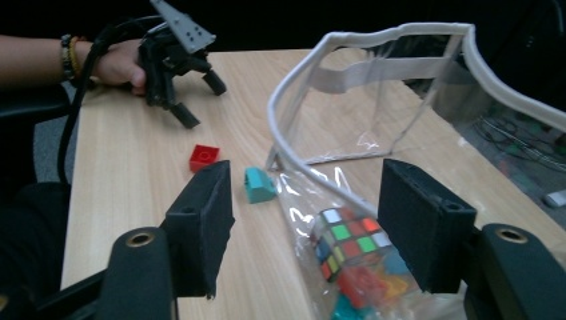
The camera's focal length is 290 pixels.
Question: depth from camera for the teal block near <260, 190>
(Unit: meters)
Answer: Approx. 0.338 meters.

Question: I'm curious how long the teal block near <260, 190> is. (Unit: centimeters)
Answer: Approx. 4.2 centimeters.

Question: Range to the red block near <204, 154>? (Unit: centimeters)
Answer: Approx. 36.8 centimeters.

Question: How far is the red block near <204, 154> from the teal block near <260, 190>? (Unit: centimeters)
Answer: Approx. 9.0 centimeters.

